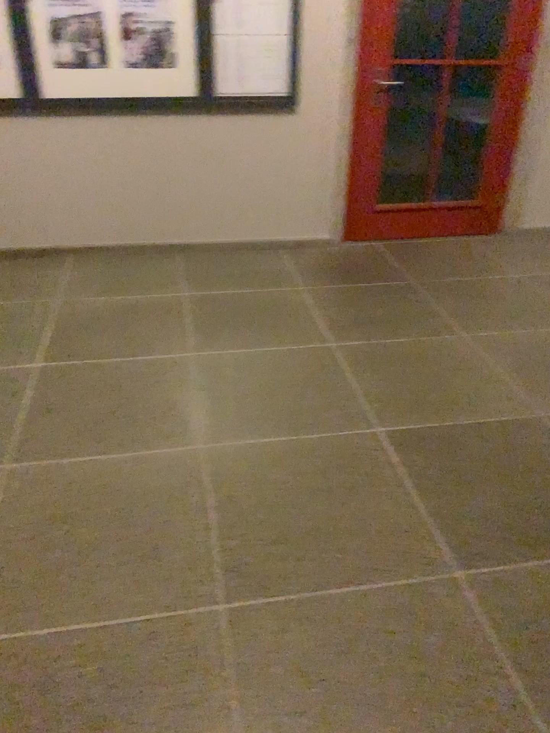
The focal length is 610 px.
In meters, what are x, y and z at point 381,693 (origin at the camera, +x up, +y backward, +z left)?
(-0.78, -1.43, -0.25)

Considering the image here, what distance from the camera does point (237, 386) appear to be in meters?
2.58

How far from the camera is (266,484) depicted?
205 centimetres

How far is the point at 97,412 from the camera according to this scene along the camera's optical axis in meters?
2.37

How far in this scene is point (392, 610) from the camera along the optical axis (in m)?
1.62

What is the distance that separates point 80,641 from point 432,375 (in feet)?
5.81

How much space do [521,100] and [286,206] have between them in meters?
1.68

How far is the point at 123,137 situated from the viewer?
3584 millimetres

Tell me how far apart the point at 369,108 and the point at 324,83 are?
350 mm

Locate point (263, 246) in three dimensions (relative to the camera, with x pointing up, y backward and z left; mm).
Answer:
(740, -4012, 68)

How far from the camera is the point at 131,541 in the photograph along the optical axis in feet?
5.94

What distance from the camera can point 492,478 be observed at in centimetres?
209

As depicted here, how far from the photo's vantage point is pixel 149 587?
1670 mm

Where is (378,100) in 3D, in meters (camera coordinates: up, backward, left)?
(1.60, -3.78, -0.65)

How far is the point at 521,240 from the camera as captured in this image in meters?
4.25

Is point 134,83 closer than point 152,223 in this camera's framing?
Yes

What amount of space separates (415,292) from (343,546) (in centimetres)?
201

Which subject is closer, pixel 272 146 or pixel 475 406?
pixel 475 406

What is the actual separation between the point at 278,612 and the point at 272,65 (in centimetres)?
305

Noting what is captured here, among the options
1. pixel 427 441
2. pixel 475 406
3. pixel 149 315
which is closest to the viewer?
pixel 427 441

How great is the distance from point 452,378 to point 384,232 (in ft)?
5.92

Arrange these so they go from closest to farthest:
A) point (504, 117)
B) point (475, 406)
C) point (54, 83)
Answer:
1. point (475, 406)
2. point (54, 83)
3. point (504, 117)

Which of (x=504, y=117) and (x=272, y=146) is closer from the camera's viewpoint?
(x=272, y=146)
